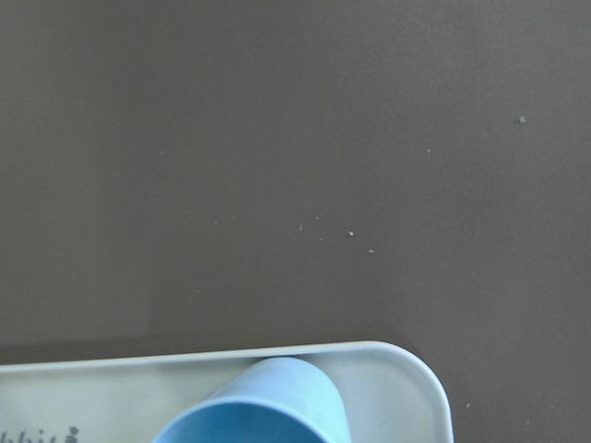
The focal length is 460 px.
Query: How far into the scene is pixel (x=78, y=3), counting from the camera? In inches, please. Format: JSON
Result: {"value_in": 9.9}
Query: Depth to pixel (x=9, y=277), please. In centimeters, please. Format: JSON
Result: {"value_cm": 25.4}
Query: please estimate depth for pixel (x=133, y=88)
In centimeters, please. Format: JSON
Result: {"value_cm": 24.7}
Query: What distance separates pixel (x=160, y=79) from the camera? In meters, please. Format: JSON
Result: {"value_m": 0.245}
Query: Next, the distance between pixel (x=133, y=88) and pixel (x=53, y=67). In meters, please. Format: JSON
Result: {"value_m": 0.049}
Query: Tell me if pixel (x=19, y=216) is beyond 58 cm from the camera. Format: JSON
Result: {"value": false}
